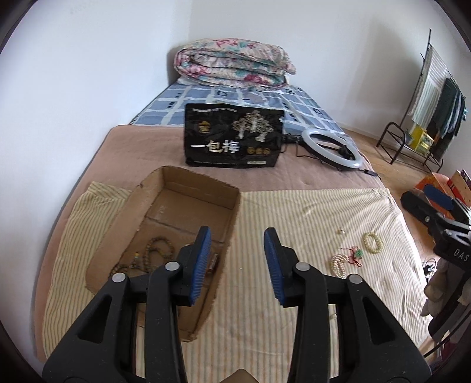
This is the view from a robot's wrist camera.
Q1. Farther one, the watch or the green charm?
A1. the green charm

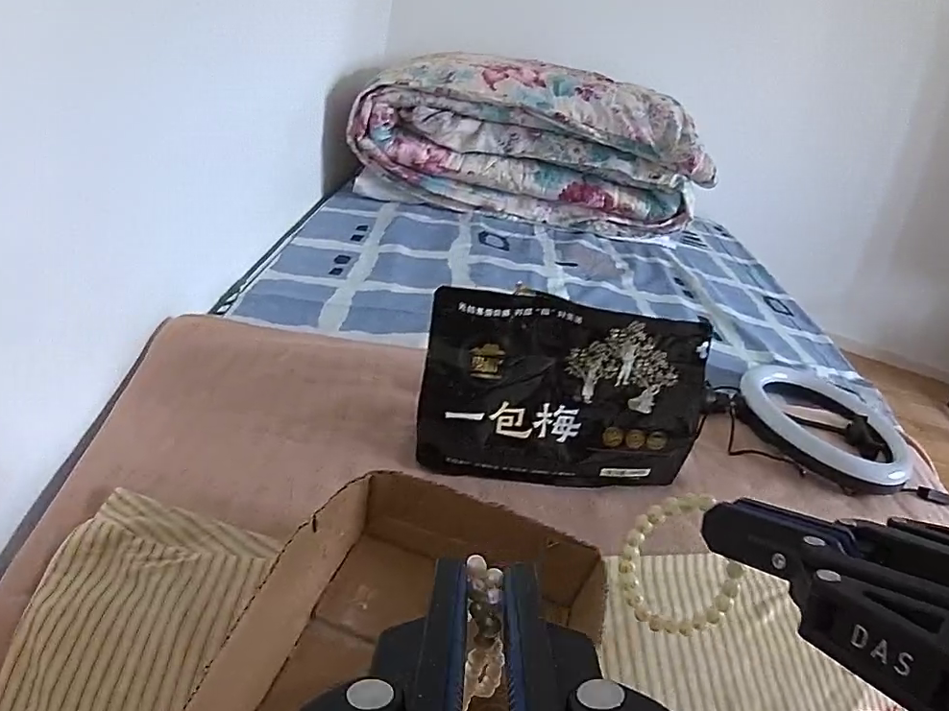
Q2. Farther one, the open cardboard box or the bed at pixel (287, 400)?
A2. the bed

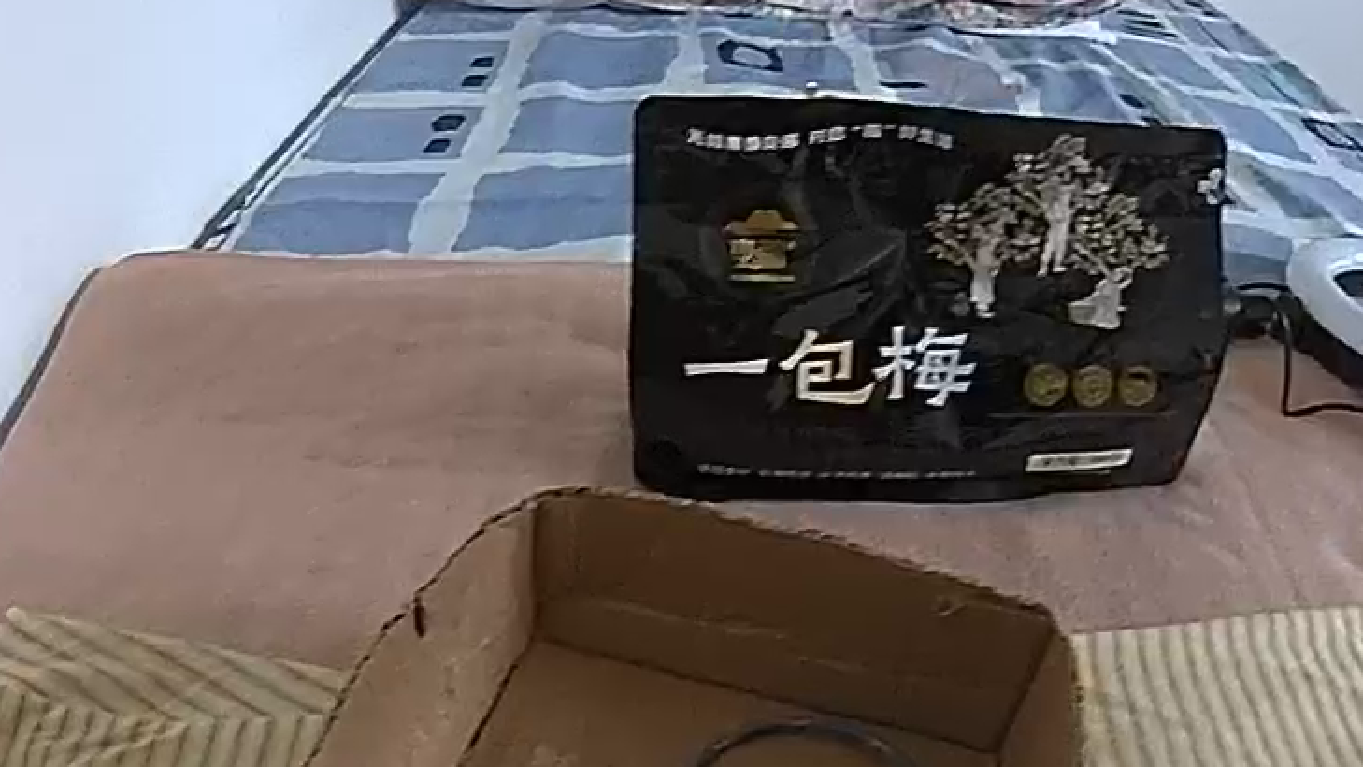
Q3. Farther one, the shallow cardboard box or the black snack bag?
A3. the black snack bag

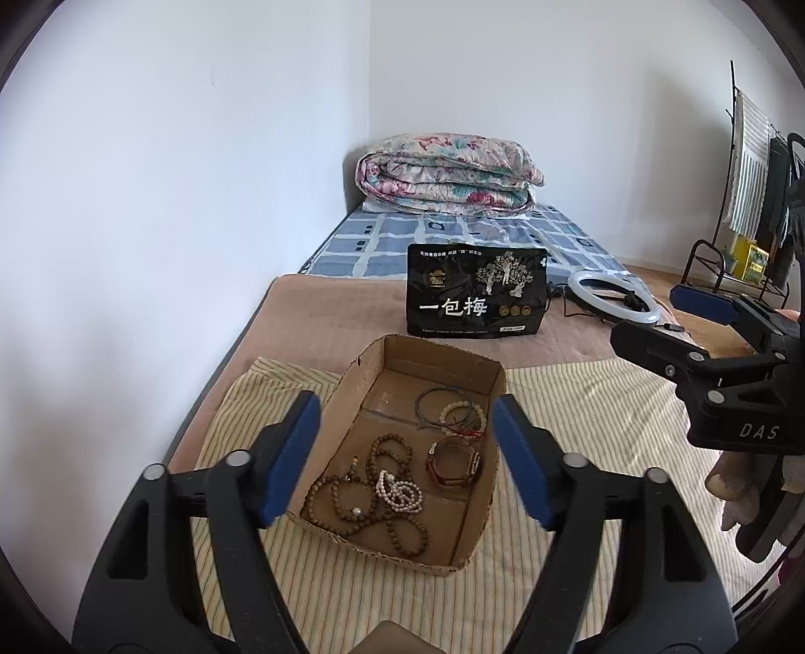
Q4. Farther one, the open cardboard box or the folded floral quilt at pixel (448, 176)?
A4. the folded floral quilt

